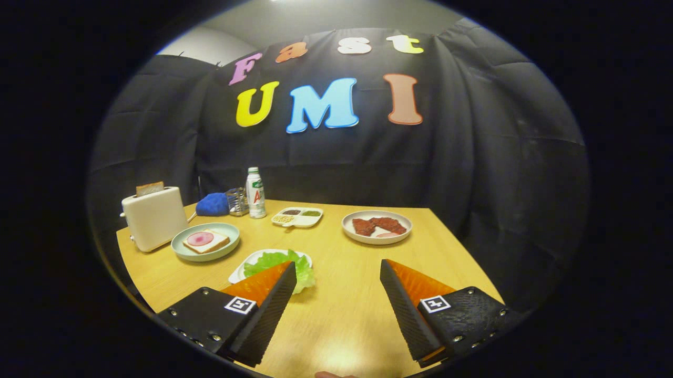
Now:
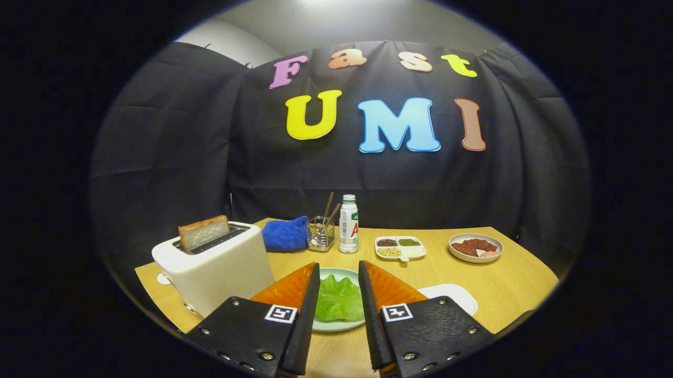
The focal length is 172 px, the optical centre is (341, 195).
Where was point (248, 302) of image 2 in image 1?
on the gripper
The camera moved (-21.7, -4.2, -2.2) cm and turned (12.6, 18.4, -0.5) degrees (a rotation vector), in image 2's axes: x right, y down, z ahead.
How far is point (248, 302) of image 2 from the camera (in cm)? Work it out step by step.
In image 1: it moves with the camera, so can't triangulate
Estimated depth ≈ 6.2 cm
